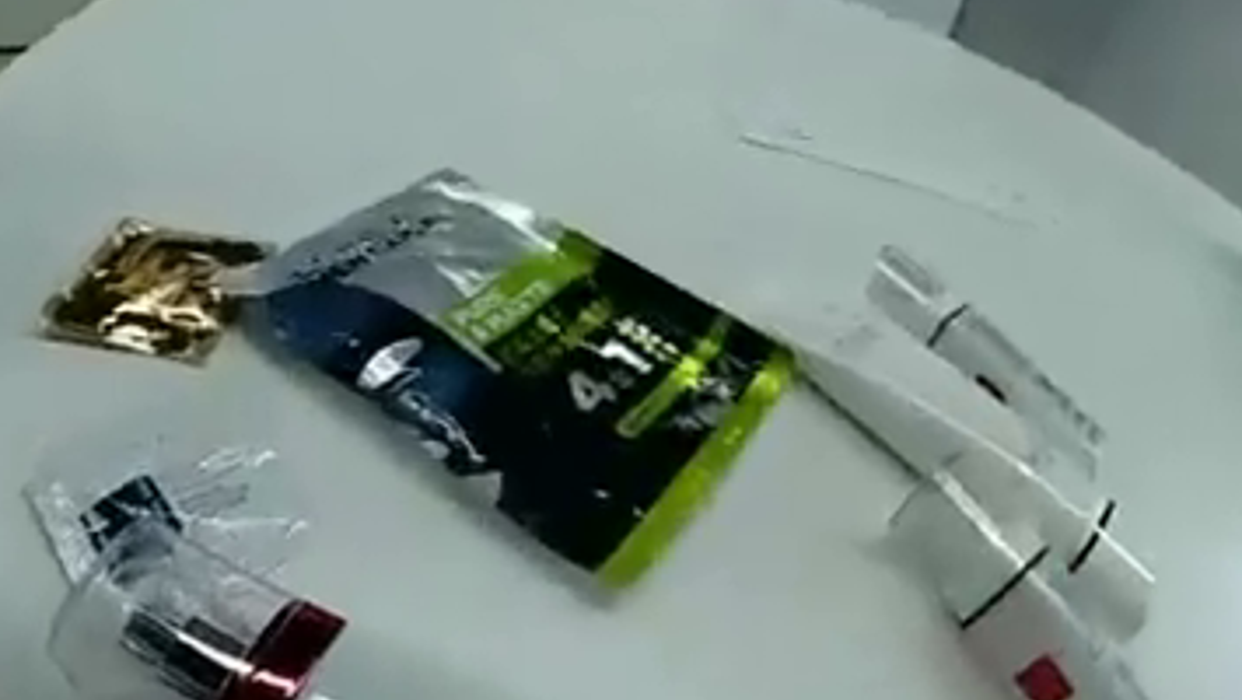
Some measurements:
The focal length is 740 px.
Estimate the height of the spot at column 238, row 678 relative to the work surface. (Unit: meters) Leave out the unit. 0.035
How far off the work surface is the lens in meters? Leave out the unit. 0.157
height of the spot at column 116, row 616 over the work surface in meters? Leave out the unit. 0.029
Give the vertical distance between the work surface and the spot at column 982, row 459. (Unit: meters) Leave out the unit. 0.024
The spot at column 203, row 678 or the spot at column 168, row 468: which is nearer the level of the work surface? spot at column 168, row 468
